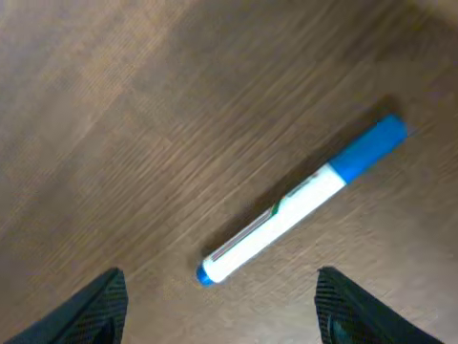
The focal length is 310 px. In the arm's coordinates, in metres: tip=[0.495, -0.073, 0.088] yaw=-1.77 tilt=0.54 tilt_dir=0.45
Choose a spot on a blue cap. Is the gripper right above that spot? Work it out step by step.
Blue cap: at (382, 139)
Spot straight below the gripper: (272, 229)
Gap right in the image ≈ 0.054 m
Gap up in the image ≈ 0.050 m
Image right, in the arm's axes = (cos(yaw), sin(yaw)) = (cos(-1.77), sin(-1.77)) = (-0.198, -0.980)
Image up, in the arm's axes = (-sin(yaw), cos(yaw)) = (0.980, -0.198)
Move = gap right × image right + gap up × image up = 0.054 × (-0.198, -0.980) + 0.050 × (0.980, -0.198) = (0.038, -0.063) m
New position = tip + move = (0.495, -0.073) + (0.038, -0.063) = (0.533, -0.136) m
Length of the move = √(0.038² + (-0.063)²) = 0.074 m
Lined up (within 0.02 m)? 0.074 ≥ 0.02, so no
